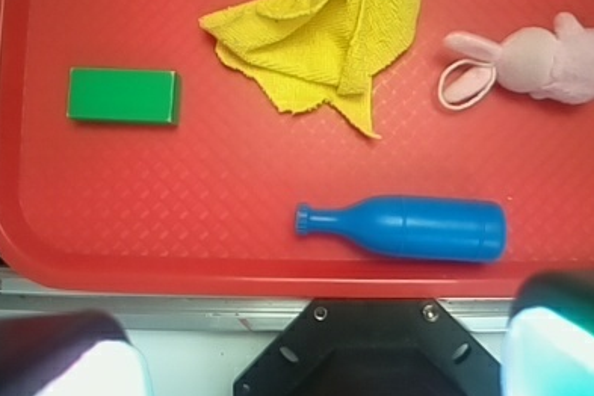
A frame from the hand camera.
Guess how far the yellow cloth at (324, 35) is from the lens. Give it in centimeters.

About 26.8 cm.

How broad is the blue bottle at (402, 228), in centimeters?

That'd be about 3.2 cm.

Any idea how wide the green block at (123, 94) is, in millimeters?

Looks like 29 mm.

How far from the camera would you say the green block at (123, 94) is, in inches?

Around 10.7 in.

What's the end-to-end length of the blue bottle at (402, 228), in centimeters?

My estimate is 11.0 cm.

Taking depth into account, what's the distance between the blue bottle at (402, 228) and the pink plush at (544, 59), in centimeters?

The distance is about 11.6 cm.

